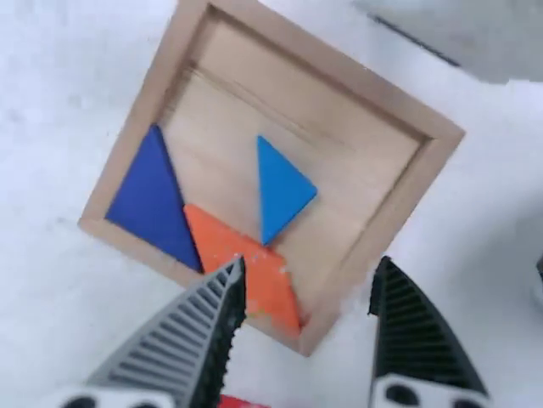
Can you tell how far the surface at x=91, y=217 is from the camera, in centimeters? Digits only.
18
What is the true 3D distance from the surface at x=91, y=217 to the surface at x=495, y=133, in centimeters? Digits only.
18
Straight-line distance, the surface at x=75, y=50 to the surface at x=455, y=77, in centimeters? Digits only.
16
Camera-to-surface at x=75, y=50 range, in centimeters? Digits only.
17
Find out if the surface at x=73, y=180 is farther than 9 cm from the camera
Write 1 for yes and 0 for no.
1
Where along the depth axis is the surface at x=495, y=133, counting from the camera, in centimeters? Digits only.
16
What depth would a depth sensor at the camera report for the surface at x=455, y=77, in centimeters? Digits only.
16
